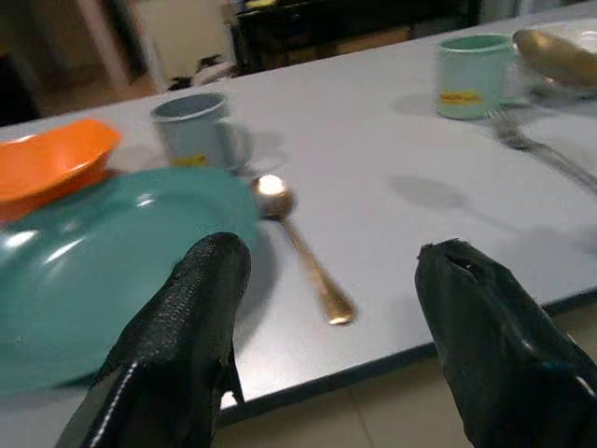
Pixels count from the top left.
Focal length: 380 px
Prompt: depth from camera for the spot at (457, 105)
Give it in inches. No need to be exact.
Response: approximately 17 inches

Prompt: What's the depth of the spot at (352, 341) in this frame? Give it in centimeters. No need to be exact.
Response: approximately 22 centimeters

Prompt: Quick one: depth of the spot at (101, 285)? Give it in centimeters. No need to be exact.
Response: approximately 28 centimeters

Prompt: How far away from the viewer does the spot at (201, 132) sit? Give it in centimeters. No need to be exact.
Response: approximately 36 centimeters

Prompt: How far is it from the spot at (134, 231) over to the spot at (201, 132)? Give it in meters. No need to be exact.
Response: approximately 0.11 meters

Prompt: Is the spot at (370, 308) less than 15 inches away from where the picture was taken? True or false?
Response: true

